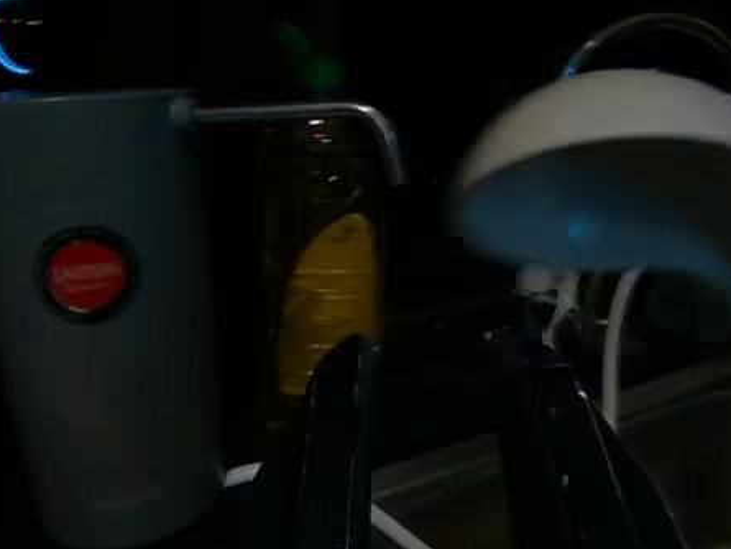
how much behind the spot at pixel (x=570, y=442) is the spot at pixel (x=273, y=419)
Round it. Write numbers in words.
Forty centimetres.
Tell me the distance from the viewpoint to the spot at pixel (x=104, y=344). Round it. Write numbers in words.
Thirty-three centimetres.
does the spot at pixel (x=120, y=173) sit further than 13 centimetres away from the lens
Yes.
